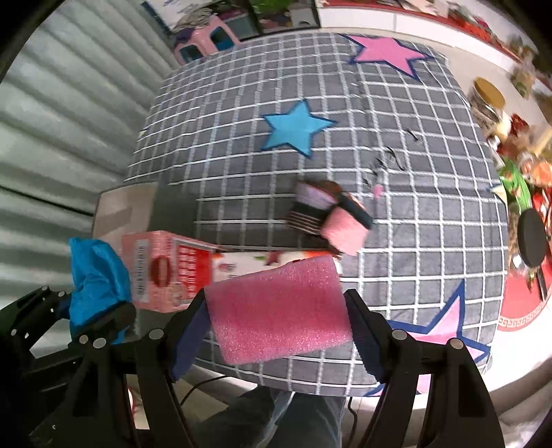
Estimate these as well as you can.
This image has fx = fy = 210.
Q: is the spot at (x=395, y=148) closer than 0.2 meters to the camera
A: No.
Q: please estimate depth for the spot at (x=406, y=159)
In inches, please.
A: 10.6 inches.
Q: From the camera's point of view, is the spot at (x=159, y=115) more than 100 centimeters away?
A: No.
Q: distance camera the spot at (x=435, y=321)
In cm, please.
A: 22.1 centimeters.
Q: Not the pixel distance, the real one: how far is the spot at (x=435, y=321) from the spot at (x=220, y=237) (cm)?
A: 35.2 centimeters.
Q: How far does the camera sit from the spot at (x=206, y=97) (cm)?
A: 40.0 centimeters.
